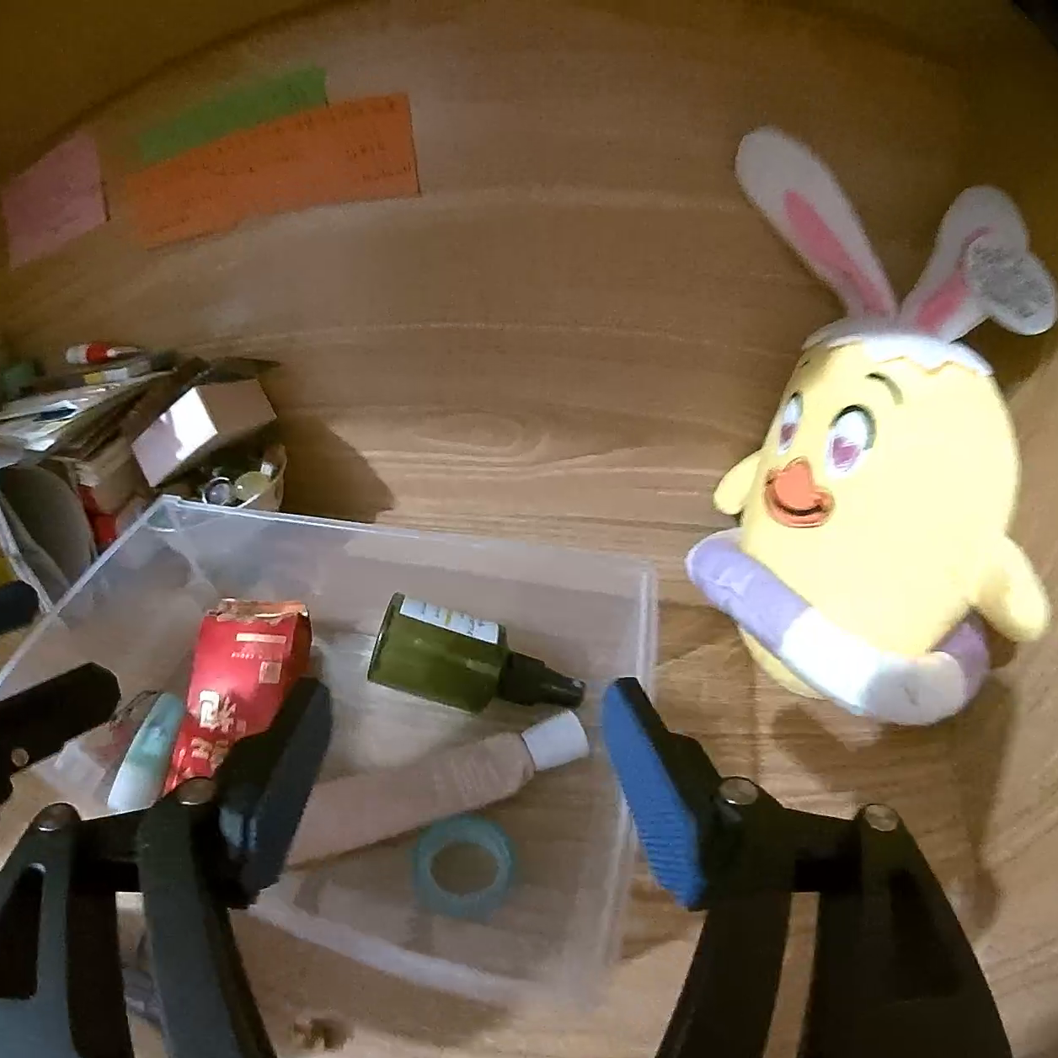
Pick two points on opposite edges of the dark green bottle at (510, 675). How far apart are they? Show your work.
Actual span ≈ 9.3 cm
Opposite edges: (378, 635), (583, 698)
Apparent span = √((583 − 378)² + (698 − 635)²) = 214 px
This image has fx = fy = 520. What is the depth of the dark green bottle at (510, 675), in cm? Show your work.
Depth = focal length × actual span / apparent span = 520 × 9.3 / 214 = 22.6 cm
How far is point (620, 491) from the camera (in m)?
0.32
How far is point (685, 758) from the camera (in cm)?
8.4
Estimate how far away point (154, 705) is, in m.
0.22
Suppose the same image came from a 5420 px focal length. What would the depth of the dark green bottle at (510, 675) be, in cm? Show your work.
Depth = focal length × actual span / apparent span = 5420 × 9.3 / 214 = 235.5 cm
